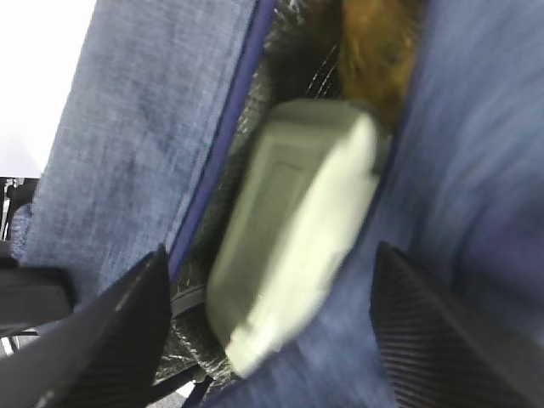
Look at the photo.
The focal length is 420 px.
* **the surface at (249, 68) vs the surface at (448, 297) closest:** surface at (448, 297)
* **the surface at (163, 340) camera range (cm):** 11.3
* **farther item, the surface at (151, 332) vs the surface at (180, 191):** surface at (180, 191)
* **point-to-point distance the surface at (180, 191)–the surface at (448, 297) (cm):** 7.7
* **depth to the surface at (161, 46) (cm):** 11.0
